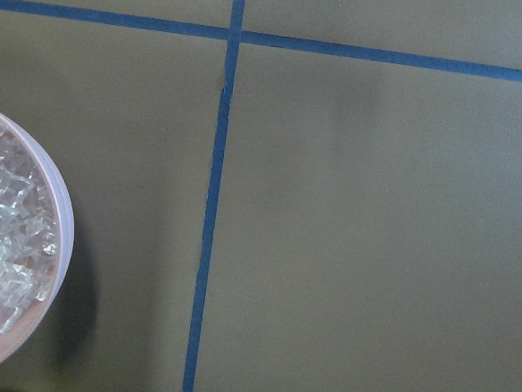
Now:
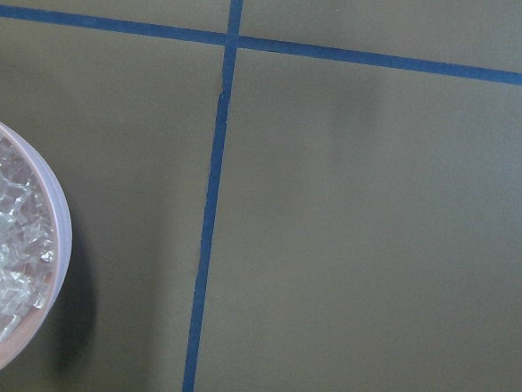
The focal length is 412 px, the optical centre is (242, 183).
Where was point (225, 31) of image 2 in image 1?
[227, 26]
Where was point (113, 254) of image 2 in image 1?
[115, 248]
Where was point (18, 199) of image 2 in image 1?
[20, 192]
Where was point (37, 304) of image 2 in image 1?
[38, 297]
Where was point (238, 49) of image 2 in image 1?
[241, 44]
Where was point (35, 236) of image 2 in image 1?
[37, 229]
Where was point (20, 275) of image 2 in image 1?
[22, 268]
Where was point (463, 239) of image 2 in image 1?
[464, 236]
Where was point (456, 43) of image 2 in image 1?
[459, 39]
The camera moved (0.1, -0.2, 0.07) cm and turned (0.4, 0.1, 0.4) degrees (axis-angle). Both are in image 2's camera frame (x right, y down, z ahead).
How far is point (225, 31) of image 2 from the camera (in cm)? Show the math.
In image 1: (227, 26)
Lens distortion: small
Without the rotation = (227, 26) rotated by (-0.4, -0.1, -0.4) degrees = (225, 29)
Disparity in y = 29 - 31 = -2 px, too small to triangulate
Depth by eye ≈ 35.2 cm
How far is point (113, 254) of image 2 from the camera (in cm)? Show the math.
In image 1: (115, 248)
Lens distortion: small
Without the rotation = (115, 248) rotated by (-0.4, -0.1, -0.4) degrees = (115, 252)
Disparity in x = 115 - 113 = 2 px, too small to triangulate
Depth by eye ≈ 36.1 cm
